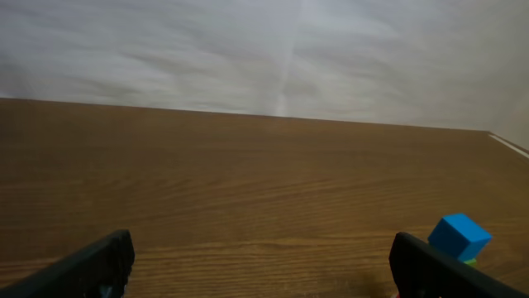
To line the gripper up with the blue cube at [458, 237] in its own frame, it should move 0.199m to the right and 0.131m down.
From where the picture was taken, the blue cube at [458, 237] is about 0.277m away.
